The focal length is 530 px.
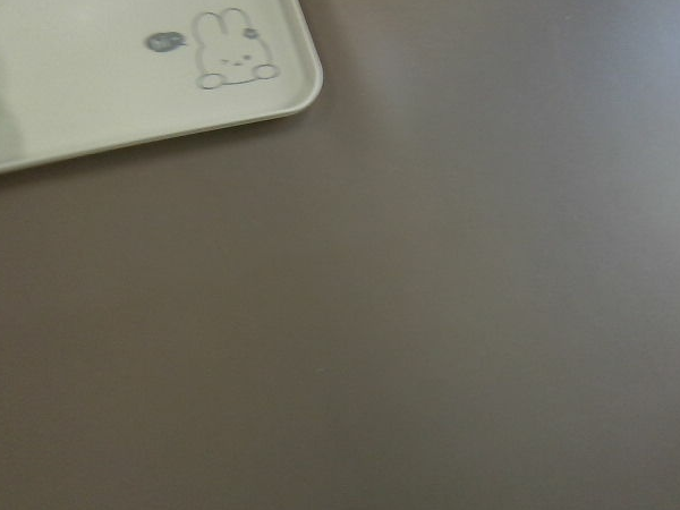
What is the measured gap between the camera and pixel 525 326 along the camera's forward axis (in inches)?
15.15

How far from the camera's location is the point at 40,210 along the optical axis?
352 millimetres

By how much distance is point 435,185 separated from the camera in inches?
15.75

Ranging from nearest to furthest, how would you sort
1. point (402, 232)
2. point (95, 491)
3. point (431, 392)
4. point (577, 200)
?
1. point (95, 491)
2. point (431, 392)
3. point (402, 232)
4. point (577, 200)

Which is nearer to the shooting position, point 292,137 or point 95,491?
point 95,491

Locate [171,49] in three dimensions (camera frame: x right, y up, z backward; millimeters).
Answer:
(-124, 151, -390)

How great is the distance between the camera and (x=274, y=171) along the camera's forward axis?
38.3 cm

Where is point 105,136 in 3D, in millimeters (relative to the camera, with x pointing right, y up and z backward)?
(-162, 82, -367)

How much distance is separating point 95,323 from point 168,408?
72mm

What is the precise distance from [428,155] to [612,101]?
0.176 m

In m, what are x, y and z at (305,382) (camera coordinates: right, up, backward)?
(-0.023, -0.085, -0.352)

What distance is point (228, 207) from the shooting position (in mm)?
372

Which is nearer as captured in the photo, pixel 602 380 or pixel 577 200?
pixel 602 380

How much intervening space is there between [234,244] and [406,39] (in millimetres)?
218

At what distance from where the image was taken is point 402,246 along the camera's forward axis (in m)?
0.385

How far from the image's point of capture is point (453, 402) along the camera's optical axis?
364 mm

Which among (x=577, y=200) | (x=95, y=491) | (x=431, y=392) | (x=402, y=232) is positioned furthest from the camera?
(x=577, y=200)

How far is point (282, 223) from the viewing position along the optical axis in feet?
1.230

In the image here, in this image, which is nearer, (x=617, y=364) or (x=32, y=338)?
(x=32, y=338)

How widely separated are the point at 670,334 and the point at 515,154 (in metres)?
0.184

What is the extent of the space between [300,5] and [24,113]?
217 mm

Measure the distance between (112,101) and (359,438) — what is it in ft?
0.947

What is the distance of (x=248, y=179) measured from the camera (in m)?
0.379
